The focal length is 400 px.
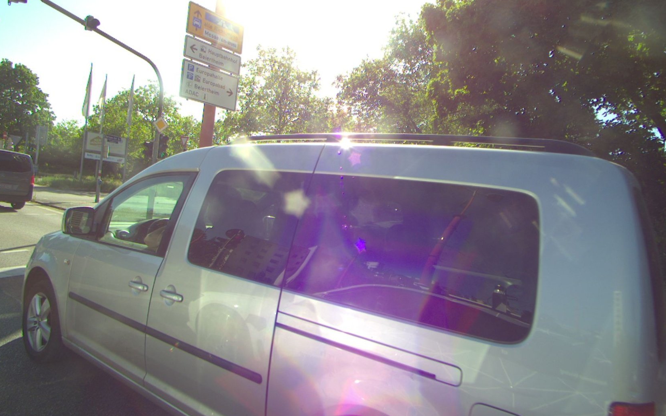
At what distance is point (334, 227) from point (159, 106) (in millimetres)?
41869

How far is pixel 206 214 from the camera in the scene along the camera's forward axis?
2.25 meters

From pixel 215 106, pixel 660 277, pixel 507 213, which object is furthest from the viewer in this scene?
pixel 215 106

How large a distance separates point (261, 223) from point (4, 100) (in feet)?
224

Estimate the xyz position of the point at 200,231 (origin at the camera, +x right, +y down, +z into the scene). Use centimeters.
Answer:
(-101, 18, 306)

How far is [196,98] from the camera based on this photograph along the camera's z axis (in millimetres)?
12865

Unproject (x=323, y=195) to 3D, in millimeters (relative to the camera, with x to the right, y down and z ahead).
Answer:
(-43, -57, 1906)

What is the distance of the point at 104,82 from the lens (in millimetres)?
36581

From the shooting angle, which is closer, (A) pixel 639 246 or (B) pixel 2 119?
(A) pixel 639 246

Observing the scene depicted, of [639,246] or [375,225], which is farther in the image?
[375,225]

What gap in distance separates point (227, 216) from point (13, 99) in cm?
6704

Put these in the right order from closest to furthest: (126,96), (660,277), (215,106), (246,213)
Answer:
(660,277) → (246,213) → (215,106) → (126,96)

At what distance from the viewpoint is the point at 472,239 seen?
57.1 inches

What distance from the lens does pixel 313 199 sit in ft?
6.46

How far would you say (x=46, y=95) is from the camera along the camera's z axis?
5947 centimetres

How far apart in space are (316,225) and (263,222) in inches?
24.8

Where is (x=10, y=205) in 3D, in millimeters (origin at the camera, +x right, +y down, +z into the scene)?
(-11748, -74, 14756)

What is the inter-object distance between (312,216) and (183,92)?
479 inches

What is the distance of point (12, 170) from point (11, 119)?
50.6 metres

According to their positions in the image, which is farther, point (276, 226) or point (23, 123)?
point (23, 123)

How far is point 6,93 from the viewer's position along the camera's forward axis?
5303 cm

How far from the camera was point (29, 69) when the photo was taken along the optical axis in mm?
56394

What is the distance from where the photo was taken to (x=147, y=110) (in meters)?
38.5
